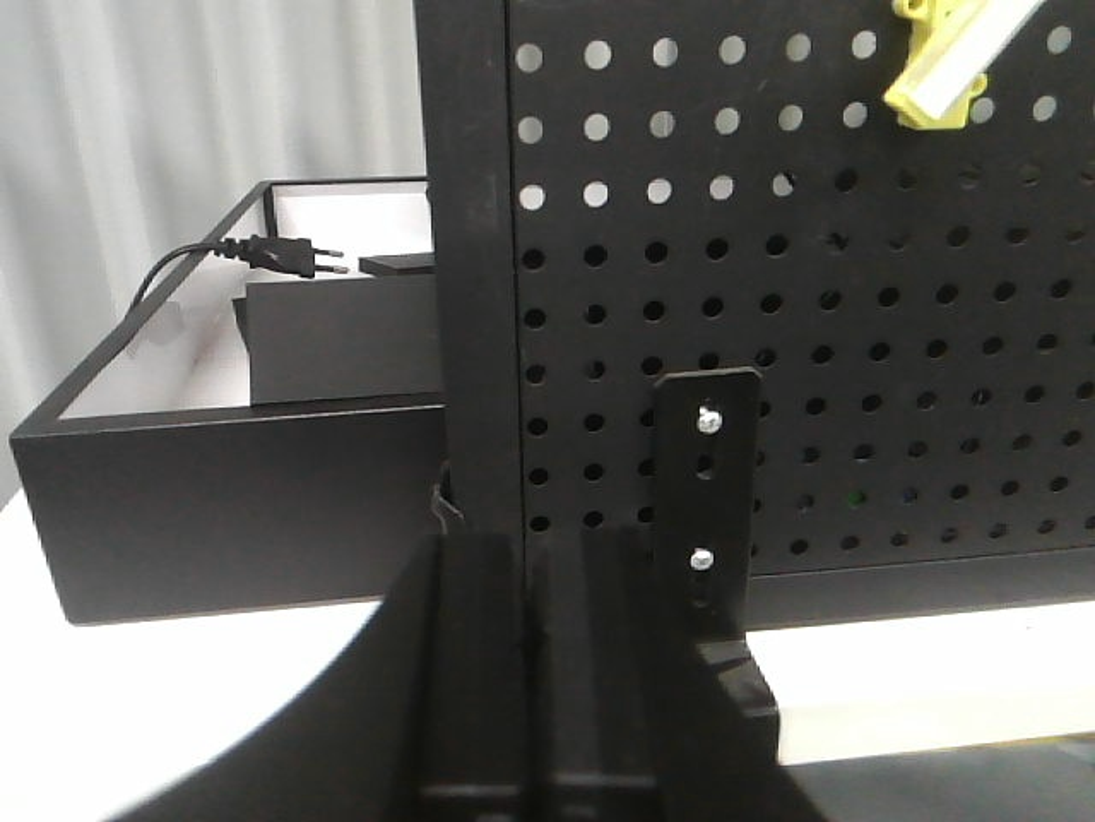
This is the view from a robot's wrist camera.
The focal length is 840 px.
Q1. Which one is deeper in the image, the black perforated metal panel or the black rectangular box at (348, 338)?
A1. The black rectangular box.

